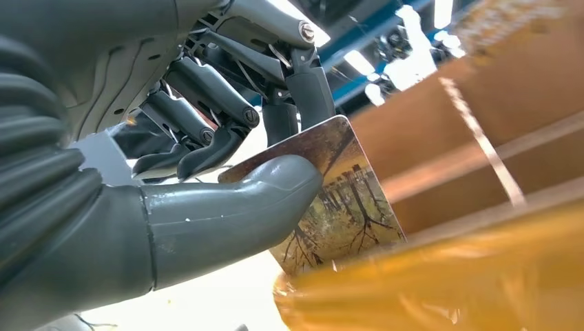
the surface at (x=116, y=154) distance from lens: 23.7 inches
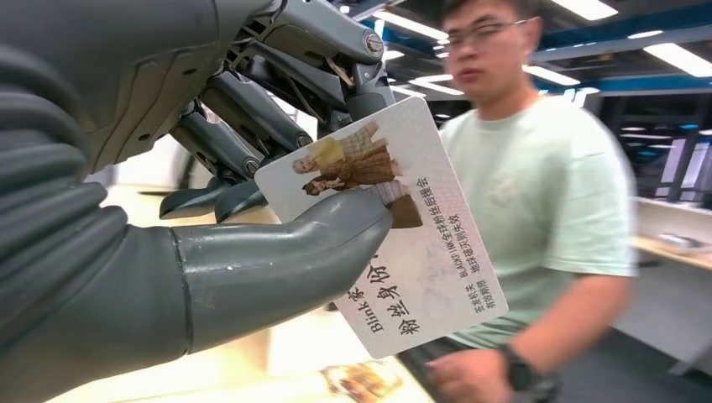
the surface at (x=618, y=267) distance from lens: 20.2 inches
